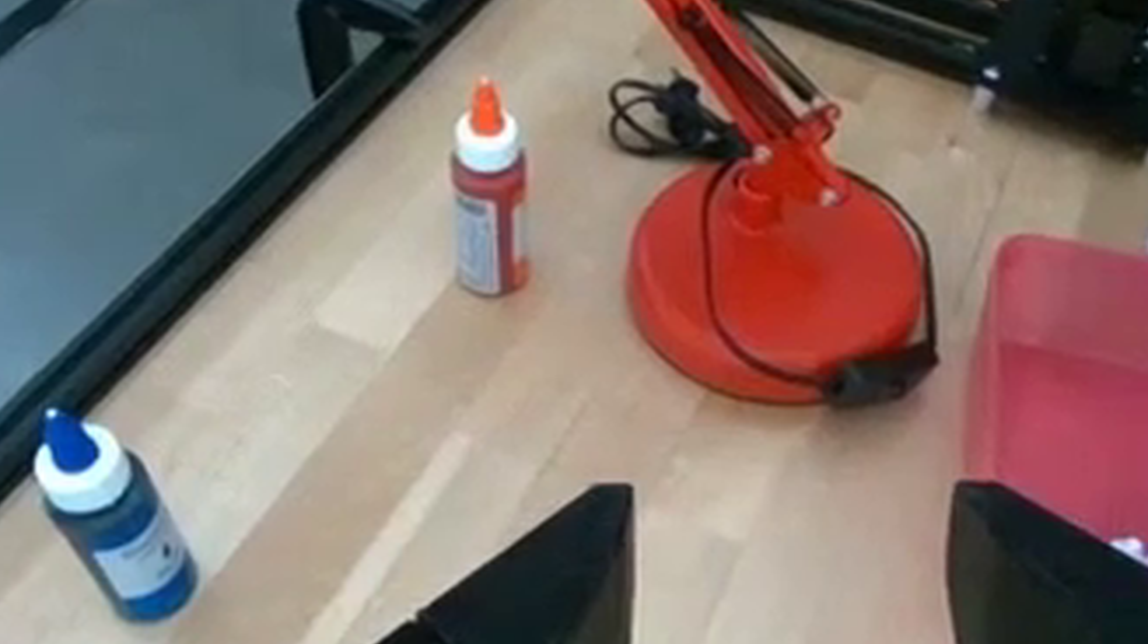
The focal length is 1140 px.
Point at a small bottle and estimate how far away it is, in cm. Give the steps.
Position in the image: (106, 509)
Endpoints: (71, 540), (151, 484)
Size in the image = sqrt((151 - 71)**2 + (540 - 484)**2) = 98 px
Physical size ~ 3.2 cm
Depth = focal length * physical size / size in the image = 1140 * 3.2 / 98 = 37.2 cm
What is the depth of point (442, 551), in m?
0.475
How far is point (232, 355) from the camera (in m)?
0.528
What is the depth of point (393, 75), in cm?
64.4
